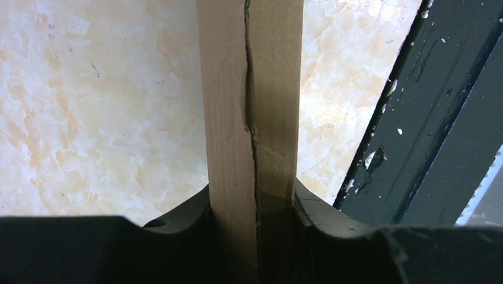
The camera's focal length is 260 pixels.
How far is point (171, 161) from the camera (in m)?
0.225
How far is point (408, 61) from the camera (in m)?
0.206
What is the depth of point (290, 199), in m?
0.091
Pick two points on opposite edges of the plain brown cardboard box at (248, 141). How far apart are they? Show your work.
Actual size ≈ 3.0 cm
Opposite edges: (206, 141), (296, 141)
Apparent size = 296 - 206 = 90 px
